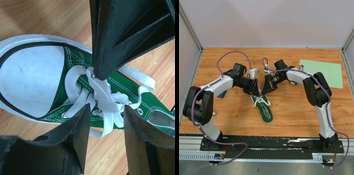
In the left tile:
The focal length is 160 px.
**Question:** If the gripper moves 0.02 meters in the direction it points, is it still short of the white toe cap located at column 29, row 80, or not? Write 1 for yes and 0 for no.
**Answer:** 0

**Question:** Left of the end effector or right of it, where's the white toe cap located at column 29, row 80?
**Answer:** left

